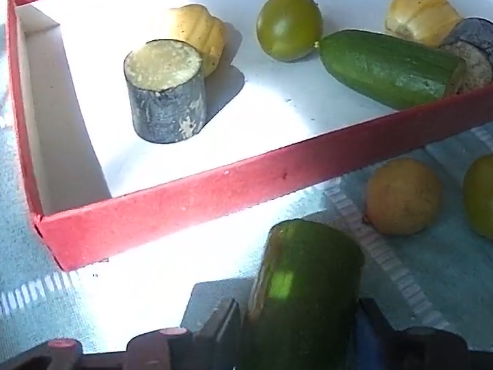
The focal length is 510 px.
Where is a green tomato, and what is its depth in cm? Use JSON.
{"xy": [289, 25], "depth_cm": 24.3}
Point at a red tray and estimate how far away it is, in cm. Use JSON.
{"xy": [248, 196], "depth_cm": 19.3}
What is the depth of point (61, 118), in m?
0.226
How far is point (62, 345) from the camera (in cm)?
9.0
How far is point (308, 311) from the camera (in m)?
0.133
